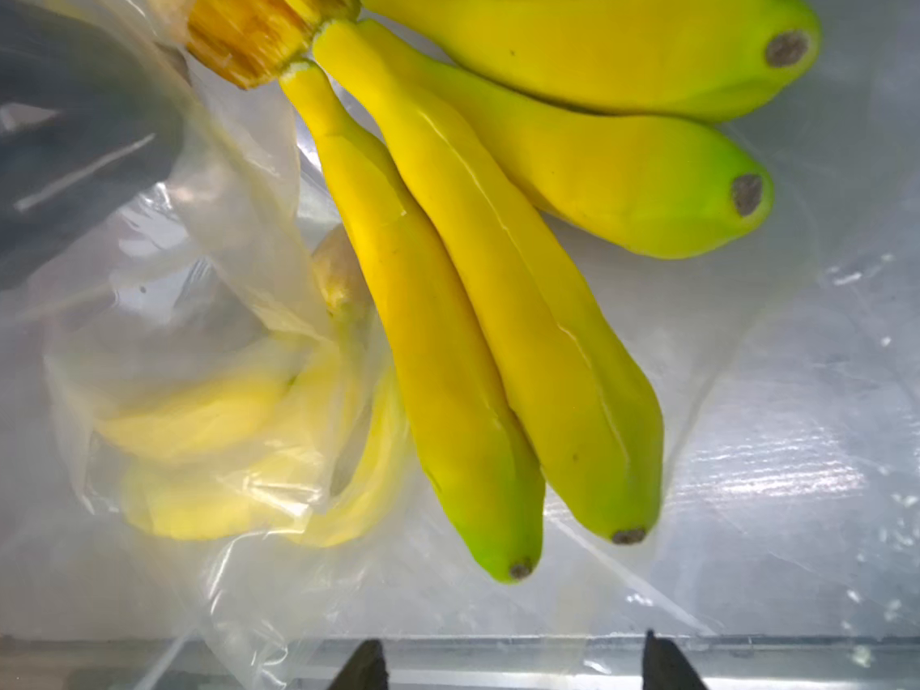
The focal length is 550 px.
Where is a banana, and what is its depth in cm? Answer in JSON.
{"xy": [692, 46], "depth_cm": 13.3}
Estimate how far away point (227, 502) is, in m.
0.228
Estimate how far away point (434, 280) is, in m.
0.144
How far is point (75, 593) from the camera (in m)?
0.498
